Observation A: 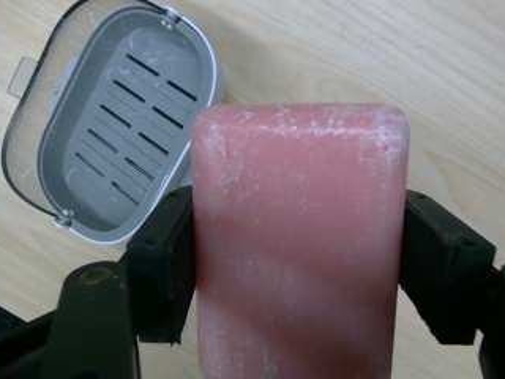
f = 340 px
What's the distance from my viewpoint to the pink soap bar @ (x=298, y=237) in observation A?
About 7.9 cm

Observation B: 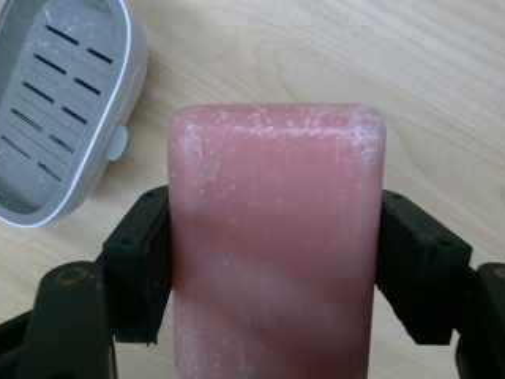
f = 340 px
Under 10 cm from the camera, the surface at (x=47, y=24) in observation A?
No

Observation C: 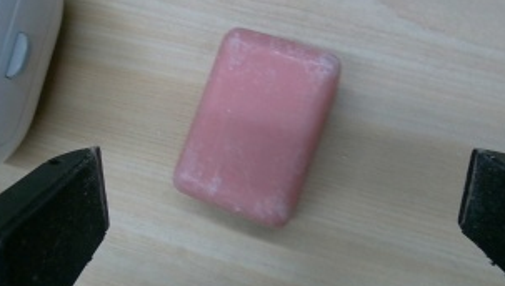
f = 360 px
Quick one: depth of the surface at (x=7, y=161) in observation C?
About 20.0 cm

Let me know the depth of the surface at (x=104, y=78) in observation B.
About 16.5 cm

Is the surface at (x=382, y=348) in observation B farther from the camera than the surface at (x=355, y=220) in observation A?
Yes

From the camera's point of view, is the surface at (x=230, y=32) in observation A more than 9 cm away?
Yes

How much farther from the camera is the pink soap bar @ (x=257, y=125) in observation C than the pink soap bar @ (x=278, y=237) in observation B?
6.6 cm

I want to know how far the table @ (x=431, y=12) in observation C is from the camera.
About 16.7 cm

